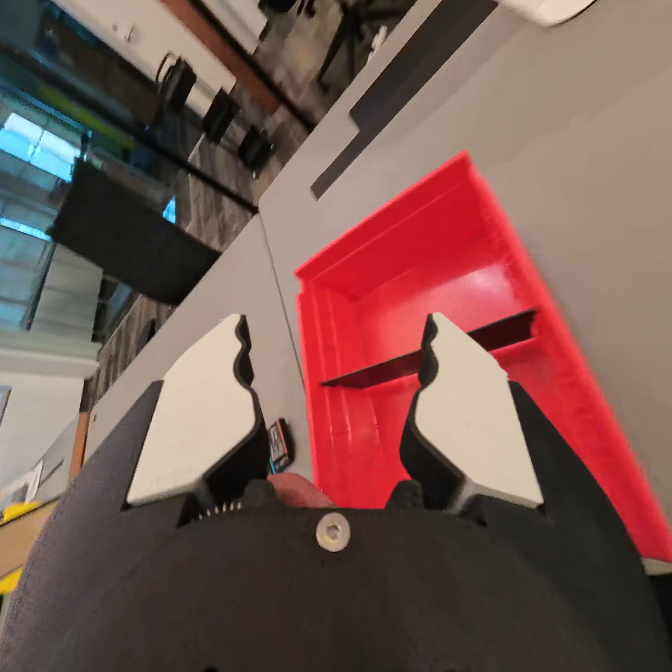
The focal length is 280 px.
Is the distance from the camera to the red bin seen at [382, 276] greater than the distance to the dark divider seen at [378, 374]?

yes

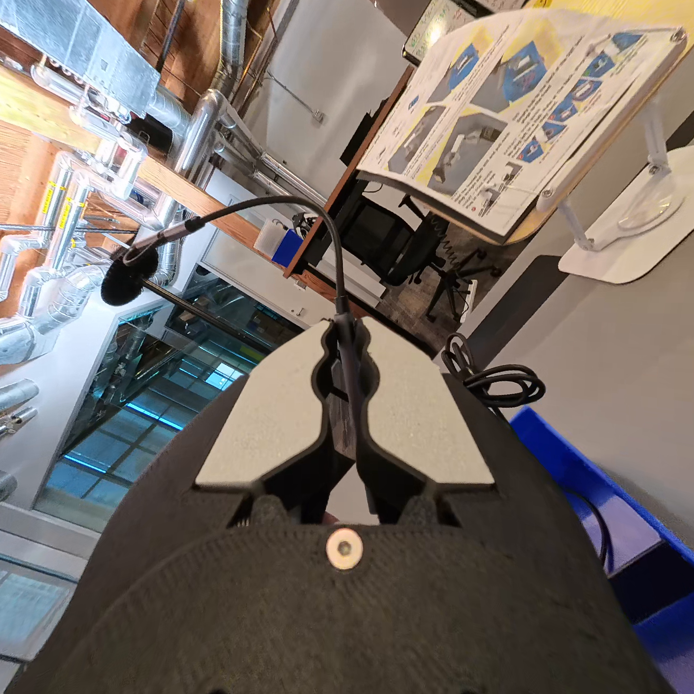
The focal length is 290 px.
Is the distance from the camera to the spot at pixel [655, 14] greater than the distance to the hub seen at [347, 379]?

yes

